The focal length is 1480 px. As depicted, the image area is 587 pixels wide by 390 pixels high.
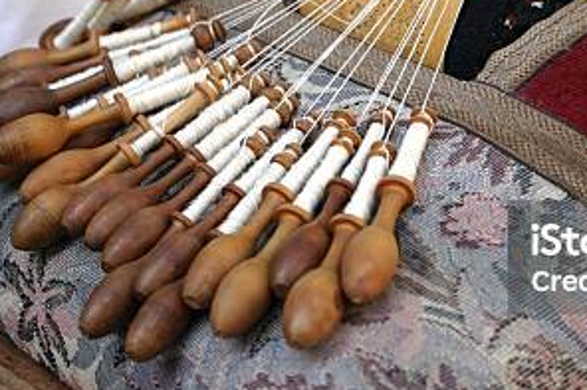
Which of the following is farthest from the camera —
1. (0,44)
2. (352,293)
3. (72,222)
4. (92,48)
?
(0,44)

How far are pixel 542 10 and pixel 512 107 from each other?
0.07 meters

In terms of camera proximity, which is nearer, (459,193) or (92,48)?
(459,193)

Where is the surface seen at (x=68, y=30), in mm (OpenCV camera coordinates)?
(-133, -98, 883)

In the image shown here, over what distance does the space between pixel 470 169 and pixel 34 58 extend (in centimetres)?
29

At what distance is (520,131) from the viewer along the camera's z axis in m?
0.67

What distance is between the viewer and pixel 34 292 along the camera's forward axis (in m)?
0.74

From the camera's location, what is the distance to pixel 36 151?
28.8 inches

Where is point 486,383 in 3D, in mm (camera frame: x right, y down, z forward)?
(78, 76, 593)

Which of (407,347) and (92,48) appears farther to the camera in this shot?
(92,48)

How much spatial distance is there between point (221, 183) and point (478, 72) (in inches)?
5.4

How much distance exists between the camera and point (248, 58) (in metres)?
0.79

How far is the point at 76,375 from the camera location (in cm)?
72

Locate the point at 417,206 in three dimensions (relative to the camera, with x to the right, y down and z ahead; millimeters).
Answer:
(55, 5, 658)

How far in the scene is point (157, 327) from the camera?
63 centimetres

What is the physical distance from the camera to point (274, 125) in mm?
732

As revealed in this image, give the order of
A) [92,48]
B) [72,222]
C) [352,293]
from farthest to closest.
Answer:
[92,48] > [72,222] > [352,293]

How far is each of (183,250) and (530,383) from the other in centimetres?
16

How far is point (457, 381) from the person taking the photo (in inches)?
23.3

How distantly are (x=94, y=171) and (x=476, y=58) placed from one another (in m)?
0.20

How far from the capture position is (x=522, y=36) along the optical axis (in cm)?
72

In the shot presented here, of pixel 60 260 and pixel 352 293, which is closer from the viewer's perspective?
pixel 352 293

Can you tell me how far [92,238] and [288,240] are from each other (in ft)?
0.35
